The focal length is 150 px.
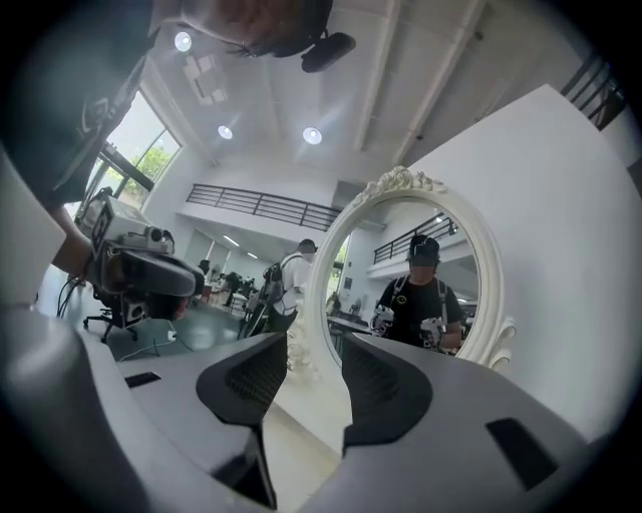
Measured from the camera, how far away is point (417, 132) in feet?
9.861

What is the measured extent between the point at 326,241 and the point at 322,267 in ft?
0.315

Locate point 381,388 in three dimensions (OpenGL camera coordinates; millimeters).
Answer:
(35, -74, -65)

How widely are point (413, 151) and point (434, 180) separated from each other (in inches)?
191.07

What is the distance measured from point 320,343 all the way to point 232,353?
16.39 inches

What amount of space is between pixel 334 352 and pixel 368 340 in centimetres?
39.4

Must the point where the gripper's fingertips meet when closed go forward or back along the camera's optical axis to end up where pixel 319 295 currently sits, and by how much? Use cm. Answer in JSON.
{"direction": "forward", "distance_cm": 40.5}

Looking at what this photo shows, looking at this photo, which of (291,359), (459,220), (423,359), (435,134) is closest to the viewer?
(423,359)

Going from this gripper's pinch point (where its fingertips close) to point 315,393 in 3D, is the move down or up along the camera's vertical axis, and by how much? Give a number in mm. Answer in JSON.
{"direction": "down", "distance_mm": 362}

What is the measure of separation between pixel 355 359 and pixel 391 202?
51.5 cm

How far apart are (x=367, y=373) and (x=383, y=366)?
19mm

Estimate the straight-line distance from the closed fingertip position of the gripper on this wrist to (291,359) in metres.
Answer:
0.441

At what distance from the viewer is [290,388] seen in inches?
14.88

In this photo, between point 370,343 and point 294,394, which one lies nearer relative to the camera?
point 370,343

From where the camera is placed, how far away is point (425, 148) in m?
3.164

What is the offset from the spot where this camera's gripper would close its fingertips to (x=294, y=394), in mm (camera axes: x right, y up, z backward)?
(-68, -359, -245)

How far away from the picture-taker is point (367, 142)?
3.678 meters

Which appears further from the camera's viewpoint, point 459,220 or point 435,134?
point 435,134

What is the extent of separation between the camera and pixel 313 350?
413 mm

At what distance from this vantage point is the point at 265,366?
0.081 m

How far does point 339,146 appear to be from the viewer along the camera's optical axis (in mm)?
3873

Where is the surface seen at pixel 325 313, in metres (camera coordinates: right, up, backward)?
(0.020, -0.197, -0.497)

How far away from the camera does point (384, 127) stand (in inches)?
126.12

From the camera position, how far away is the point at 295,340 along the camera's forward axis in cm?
47.8

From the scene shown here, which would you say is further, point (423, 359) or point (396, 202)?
point (396, 202)

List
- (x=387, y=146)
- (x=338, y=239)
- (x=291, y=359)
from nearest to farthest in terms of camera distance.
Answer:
1. (x=291, y=359)
2. (x=338, y=239)
3. (x=387, y=146)

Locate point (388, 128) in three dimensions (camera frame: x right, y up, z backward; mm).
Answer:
(1876, 3453, -3201)
